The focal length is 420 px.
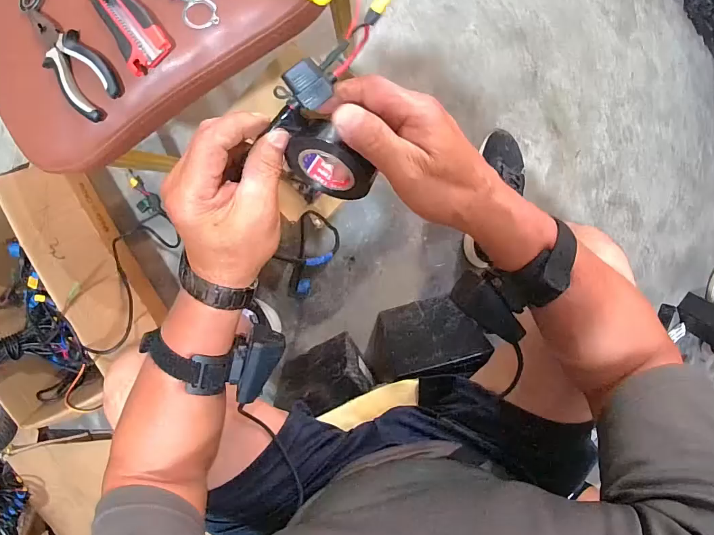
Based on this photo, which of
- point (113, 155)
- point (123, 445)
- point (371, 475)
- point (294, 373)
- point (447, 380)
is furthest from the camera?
point (294, 373)

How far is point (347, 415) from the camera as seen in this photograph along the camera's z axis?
0.587 m

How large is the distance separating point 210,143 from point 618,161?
90.4 cm

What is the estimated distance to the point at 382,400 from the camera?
1.934 ft

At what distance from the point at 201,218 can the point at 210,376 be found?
0.132 metres

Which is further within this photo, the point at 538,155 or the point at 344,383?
the point at 538,155

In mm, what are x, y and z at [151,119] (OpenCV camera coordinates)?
(-181, -131, 322)

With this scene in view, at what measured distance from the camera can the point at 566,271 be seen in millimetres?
270

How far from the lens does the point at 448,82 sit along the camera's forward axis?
2.424 feet

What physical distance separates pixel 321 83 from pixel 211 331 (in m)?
0.196

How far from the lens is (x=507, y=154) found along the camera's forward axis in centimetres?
73.1

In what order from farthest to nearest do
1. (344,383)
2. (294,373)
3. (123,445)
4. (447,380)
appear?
(294,373) > (344,383) > (447,380) > (123,445)

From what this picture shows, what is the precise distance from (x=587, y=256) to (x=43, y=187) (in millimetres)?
763

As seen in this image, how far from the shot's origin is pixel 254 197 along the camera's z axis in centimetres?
25.5

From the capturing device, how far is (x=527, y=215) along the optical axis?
273 mm

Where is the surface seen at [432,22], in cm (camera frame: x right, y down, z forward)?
(16.4, -46.5, 69.8)

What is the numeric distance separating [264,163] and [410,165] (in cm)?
9.4

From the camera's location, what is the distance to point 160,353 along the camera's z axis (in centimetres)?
29.7

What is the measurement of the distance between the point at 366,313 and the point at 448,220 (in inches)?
23.38

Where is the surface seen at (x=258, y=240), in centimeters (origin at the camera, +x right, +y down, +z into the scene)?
(-6.4, -1.7, 26.5)

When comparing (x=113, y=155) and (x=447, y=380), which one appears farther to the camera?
(x=447, y=380)

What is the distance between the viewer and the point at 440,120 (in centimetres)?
25.3

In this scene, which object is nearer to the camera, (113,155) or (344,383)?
(113,155)
